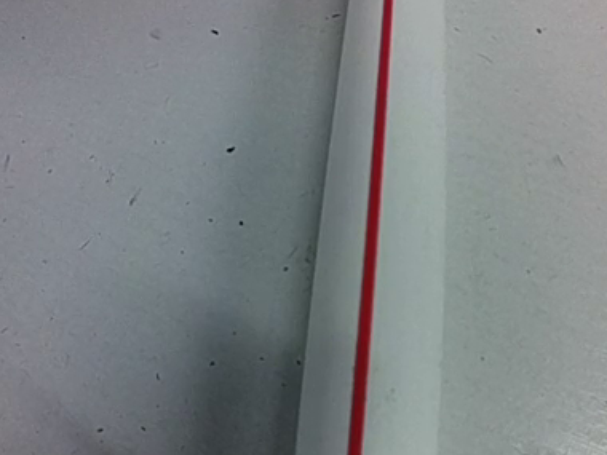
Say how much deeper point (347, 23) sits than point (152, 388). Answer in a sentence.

It's 32 mm deeper.

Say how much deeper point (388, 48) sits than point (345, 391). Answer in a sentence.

It's 44 mm deeper.

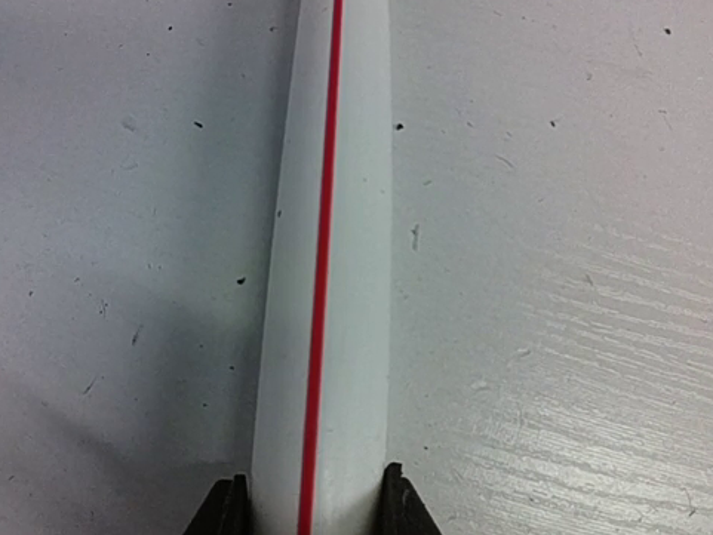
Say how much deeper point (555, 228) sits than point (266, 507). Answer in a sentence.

It's 26 mm deeper.

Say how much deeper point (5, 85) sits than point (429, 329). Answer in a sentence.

It's 40 mm deeper.

